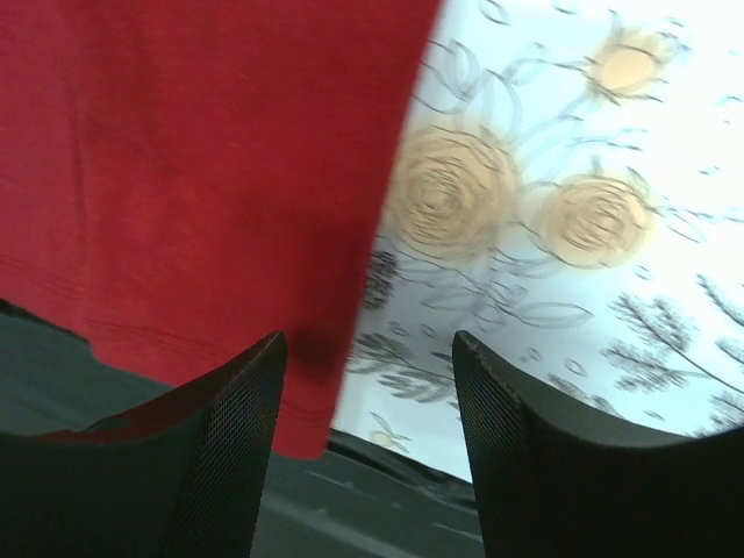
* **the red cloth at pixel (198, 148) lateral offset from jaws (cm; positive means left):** 5.2
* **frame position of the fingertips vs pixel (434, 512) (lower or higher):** higher
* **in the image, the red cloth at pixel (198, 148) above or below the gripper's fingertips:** above
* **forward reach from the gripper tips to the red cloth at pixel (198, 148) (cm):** 4.0
